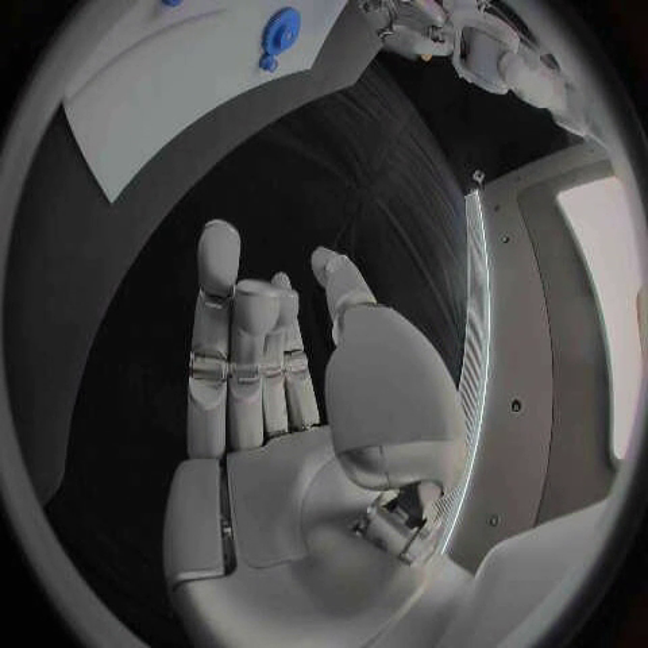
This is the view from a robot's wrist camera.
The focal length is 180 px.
Query: Am I right that the surface at x=429, y=207 is closer to the camera than the surface at x=371, y=239, or not? (Y/N)
Result: N
Query: Is the distance from the camera to the surface at x=397, y=169 greater than the distance to the surface at x=313, y=138? (Y/N)
Result: Y
Query: Pick the nearer of the surface at x=438, y=284 and the surface at x=444, y=228. Use a full sentence.
Result: In the depth comparison of the surface at x=438, y=284 and the surface at x=444, y=228, the closer one is the surface at x=438, y=284.
Query: Find the distance between the surface at x=470, y=300 and the camera. [meters] Use a full sentence.
Result: Measured from the camera, the surface at x=470, y=300 is 1.80 metres away.
